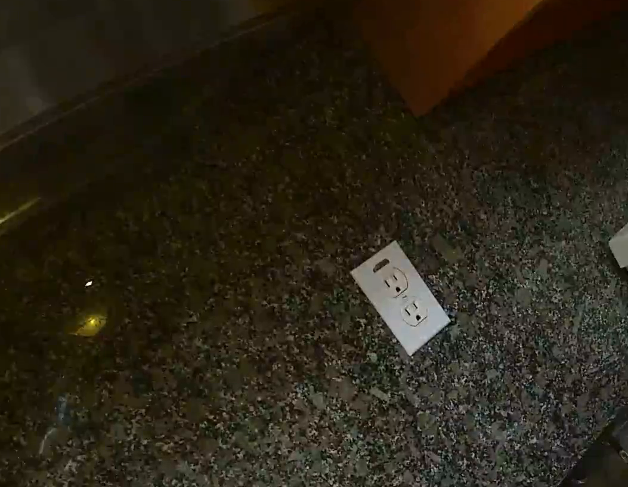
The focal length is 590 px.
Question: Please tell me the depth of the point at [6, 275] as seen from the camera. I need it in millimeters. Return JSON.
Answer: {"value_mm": 534}

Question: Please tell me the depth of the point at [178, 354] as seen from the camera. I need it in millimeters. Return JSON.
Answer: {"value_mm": 558}

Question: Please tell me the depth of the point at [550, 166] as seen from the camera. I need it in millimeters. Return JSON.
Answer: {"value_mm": 768}

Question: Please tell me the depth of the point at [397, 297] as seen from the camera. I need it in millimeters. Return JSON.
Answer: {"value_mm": 643}

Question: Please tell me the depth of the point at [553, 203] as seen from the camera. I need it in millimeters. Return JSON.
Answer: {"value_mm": 753}

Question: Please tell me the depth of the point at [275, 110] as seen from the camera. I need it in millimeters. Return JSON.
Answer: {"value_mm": 657}

